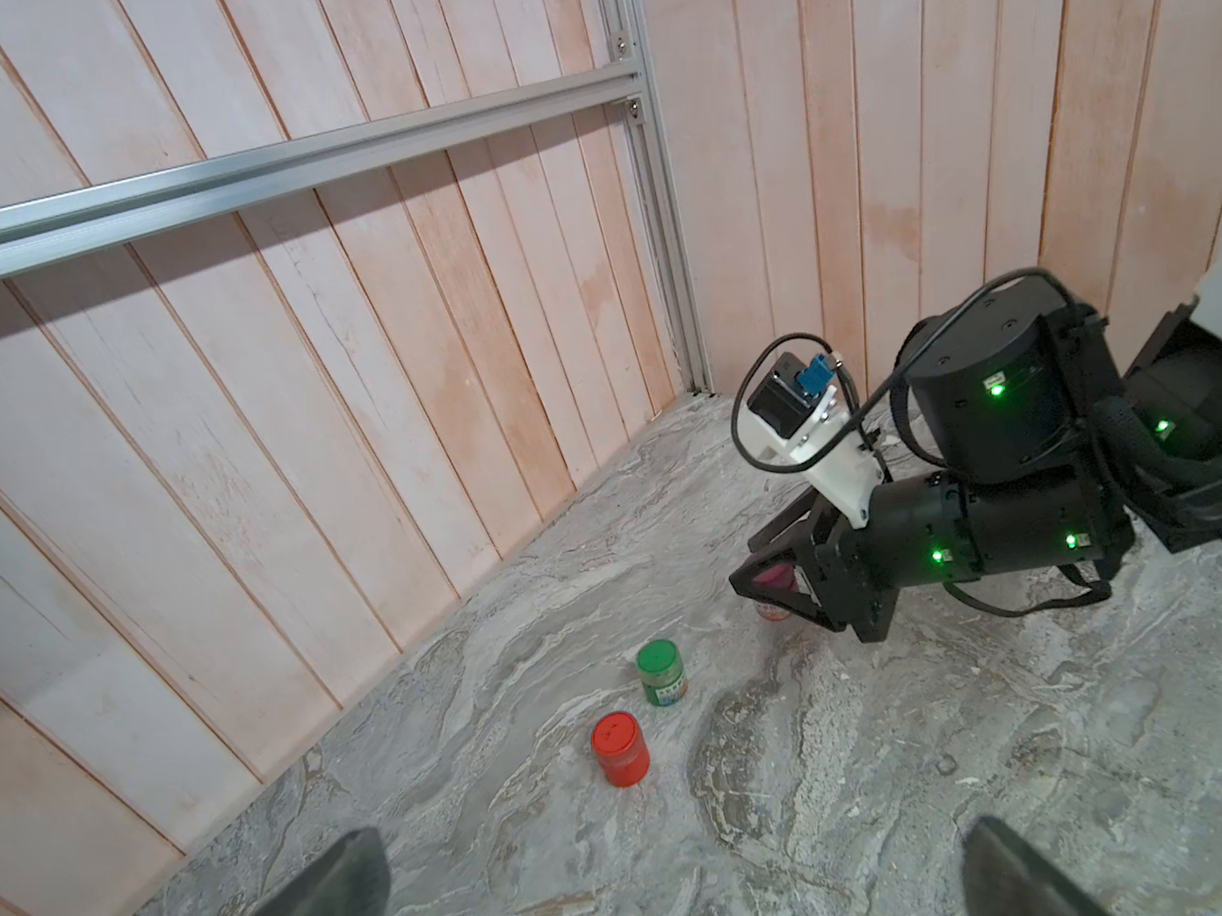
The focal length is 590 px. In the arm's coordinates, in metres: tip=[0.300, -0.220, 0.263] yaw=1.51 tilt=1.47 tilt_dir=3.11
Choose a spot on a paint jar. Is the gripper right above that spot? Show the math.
Paint jar: pixel (619, 746)
Where the gripper would land: below the image
Gap right in the image ~ -0.093 m
Gap up in the image ~ 0.189 m
Image right, in the arm's axes = (cos(yaw), sin(yaw)) = (cos(1.51), sin(1.51)) = (0.061, 0.998)
Image up, in the arm's axes = (-sin(yaw), cos(yaw)) = (-0.998, 0.061)
Move = gap right * image right + gap up * image up = -0.093 * (0.061, 0.998) + 0.189 * (-0.998, 0.061) = (-0.194, -0.081) m
Target = tip + move = (0.300, -0.220) + (-0.194, -0.081) = (0.106, -0.301) m
Distance to move = sqrt((-0.194)**2 + (-0.081)**2) = 0.210 m
Lined up (within 0.02 m)? 0.210 >= 0.02, so no
